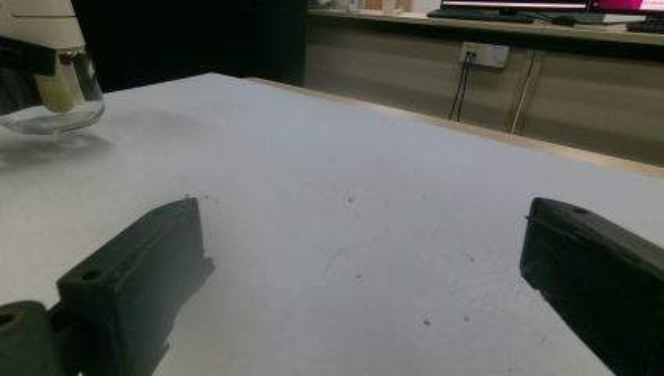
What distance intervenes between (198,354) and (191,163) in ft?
0.690

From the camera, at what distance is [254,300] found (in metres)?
0.187

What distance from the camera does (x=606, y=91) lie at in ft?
3.955

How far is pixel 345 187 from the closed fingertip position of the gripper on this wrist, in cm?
18.5

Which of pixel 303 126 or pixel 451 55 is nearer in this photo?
pixel 303 126

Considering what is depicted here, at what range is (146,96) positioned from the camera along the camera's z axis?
20.38 inches

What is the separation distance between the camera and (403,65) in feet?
4.938

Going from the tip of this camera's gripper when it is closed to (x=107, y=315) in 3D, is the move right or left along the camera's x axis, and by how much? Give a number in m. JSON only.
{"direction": "left", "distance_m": 0.046}

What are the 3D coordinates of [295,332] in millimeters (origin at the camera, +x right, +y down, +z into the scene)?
(-18, 73, 170)

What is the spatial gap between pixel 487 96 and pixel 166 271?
154.7cm

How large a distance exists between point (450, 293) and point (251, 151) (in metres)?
0.242

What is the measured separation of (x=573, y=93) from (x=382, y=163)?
4.245 ft

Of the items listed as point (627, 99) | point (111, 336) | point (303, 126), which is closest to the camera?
point (111, 336)

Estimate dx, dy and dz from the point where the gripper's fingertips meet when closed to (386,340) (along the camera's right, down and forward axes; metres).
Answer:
(0.018, 0.069, 0.055)

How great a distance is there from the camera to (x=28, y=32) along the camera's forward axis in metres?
0.274

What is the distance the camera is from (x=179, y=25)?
3.044ft

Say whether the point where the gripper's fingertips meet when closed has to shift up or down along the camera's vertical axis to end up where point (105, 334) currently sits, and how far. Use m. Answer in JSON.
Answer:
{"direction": "down", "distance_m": 0.018}

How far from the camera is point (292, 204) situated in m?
0.270

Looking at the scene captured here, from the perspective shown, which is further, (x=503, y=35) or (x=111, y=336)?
(x=503, y=35)

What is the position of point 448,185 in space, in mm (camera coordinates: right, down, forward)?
(105, -2, 305)

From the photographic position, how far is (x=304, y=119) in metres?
0.441

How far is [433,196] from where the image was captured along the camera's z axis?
0.288 m

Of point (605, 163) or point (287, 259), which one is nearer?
point (287, 259)

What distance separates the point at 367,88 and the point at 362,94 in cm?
4.1

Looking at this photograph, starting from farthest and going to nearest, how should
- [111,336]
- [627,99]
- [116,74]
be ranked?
[627,99], [116,74], [111,336]

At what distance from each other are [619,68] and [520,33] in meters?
0.342

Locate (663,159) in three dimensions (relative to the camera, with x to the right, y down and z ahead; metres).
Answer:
(1.181, -0.102, 1.205)
